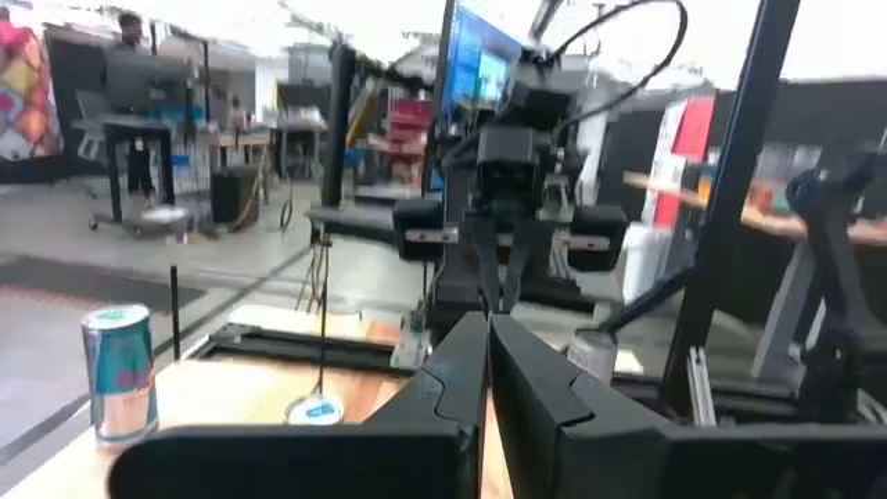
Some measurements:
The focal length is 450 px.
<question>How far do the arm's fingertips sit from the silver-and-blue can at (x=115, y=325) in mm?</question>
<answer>438 millimeters away.</answer>
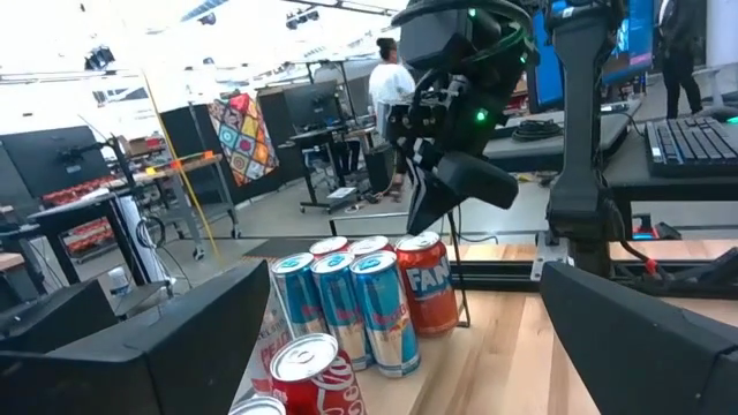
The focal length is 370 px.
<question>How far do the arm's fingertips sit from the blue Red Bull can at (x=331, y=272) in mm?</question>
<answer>305 millimeters away.</answer>
